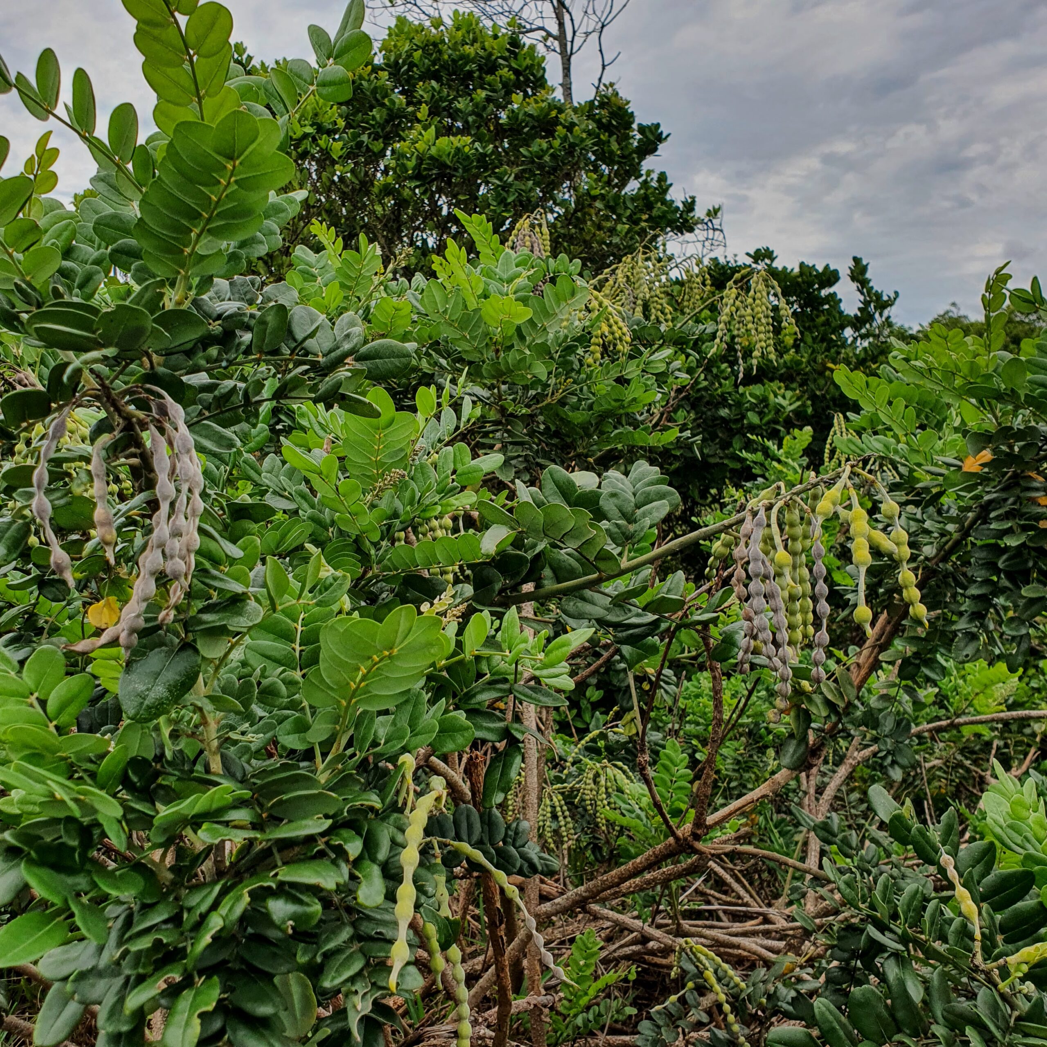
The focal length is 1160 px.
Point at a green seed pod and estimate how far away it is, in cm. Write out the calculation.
Pixel: (410, 866)
Endpoints: (394, 991), (412, 757)
Size in pixels = sqrt((412 - 394)^2 + (991 - 757)^2) = 235 px
Real size ≈ 14.8 cm
Distance = focal length * real size / size in pixels = 1160 * 14.8 / 235 = 73.1 cm
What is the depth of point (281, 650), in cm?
84.2
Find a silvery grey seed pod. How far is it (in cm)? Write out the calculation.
Pixel: (189, 483)
Endpoints: (169, 397), (187, 583)
Size in pixels = sqrt((187 - 169)^2 + (583 - 397)^2) = 187 px
Real size ≈ 11.3 cm
Distance = focal length * real size / size in pixels = 1160 * 11.3 / 187 = 70.1 cm
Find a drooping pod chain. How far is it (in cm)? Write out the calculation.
Pixel: (165, 528)
Endpoints: (130, 649), (180, 408)
Size in pixels = sqrt((180 - 130)^2 + (649 - 408)^2) = 246 px
Real size ≈ 14.8 cm
Distance = focal length * real size / size in pixels = 1160 * 14.8 / 246 = 69.8 cm
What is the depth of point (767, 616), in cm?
93.9
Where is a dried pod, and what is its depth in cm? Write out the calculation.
Pixel: (45, 506)
Endpoints: (51, 422), (70, 587)
Size in pixels = sqrt((70 - 51)^2 + (587 - 422)^2) = 166 px
Real size ≈ 9.9 cm
Distance = focal length * real size / size in pixels = 1160 * 9.9 / 166 = 69.2 cm
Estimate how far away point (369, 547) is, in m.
1.093
